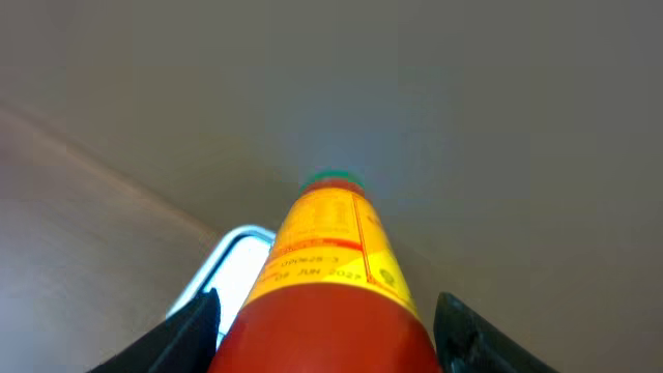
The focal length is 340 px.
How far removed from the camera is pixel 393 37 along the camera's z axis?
0.786 ft

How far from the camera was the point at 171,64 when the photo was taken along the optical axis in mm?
324

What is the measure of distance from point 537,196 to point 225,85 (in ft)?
0.916

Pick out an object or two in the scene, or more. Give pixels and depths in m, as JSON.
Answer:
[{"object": "bottle", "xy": [323, 260], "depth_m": 0.089}]

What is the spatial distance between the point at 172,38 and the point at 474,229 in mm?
321

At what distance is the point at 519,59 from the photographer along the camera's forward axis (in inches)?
8.55

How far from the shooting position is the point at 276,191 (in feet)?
1.135

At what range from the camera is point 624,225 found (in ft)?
0.784

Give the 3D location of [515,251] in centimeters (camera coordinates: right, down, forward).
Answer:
(15.6, 5.5, 27.9)

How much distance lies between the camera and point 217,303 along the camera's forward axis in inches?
3.66

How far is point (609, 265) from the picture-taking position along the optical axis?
10.06 inches

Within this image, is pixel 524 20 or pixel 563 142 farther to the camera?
pixel 563 142

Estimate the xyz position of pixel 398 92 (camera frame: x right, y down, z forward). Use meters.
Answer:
(0.053, -0.071, 0.256)

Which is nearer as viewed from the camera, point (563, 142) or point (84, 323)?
point (563, 142)

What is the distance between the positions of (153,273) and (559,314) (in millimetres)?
381

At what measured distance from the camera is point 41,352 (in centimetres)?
25.5

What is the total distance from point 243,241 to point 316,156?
0.099 metres
